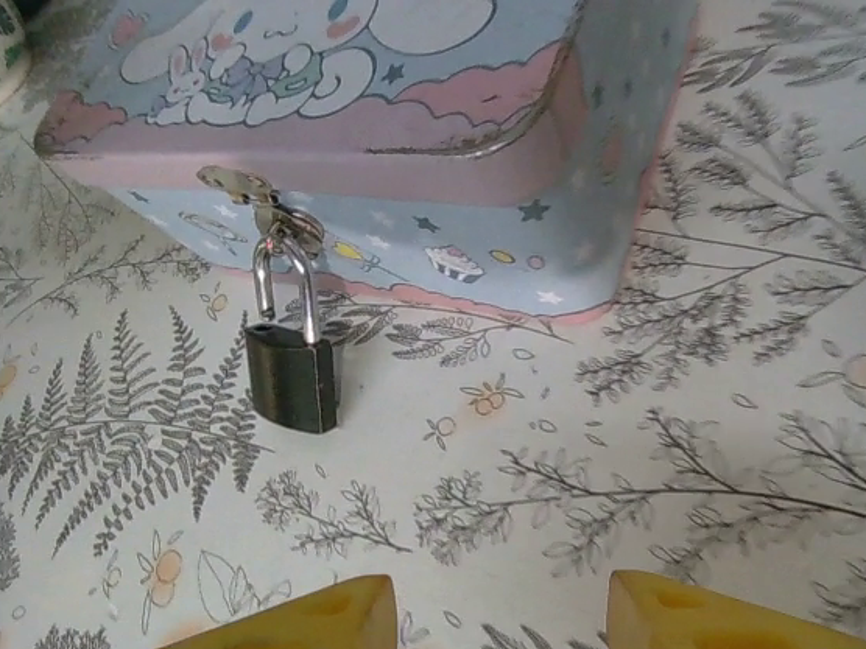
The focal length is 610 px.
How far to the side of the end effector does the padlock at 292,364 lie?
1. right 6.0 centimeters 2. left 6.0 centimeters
2
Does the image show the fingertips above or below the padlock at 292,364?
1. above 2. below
2
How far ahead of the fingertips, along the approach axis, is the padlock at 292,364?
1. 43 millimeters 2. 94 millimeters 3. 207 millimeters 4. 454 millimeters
2
